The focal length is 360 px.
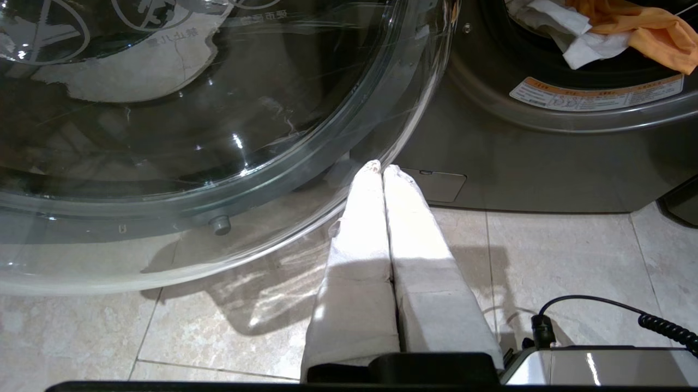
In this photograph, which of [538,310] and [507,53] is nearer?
[507,53]

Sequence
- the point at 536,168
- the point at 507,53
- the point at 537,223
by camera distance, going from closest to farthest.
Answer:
1. the point at 507,53
2. the point at 536,168
3. the point at 537,223

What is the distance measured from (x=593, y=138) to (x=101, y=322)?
950 mm

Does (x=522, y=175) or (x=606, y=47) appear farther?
(x=522, y=175)

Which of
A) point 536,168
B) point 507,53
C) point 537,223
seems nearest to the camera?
point 507,53

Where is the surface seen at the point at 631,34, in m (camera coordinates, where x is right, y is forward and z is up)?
(0.413, 0.506, 0.243)

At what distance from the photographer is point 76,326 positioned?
2.248ft

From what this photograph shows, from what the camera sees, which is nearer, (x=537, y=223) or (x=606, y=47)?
(x=606, y=47)

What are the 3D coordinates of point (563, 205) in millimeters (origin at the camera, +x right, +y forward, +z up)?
(472, 766, -9)

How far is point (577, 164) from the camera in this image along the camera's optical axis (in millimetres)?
634

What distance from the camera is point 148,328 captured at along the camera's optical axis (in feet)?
2.239

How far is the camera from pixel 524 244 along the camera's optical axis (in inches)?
30.34

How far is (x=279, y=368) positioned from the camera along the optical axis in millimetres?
645

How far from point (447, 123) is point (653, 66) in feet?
0.941

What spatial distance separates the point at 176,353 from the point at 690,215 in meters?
1.102

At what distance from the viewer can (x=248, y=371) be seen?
2.112ft

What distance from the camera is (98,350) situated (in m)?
0.662

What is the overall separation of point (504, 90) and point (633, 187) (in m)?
0.400

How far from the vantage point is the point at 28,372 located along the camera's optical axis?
2.123 feet

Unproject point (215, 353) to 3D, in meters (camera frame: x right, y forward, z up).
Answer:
(-0.246, 0.659, -0.284)

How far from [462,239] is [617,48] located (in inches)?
16.95

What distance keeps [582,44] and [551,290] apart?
0.470 m

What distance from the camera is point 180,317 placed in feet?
2.272
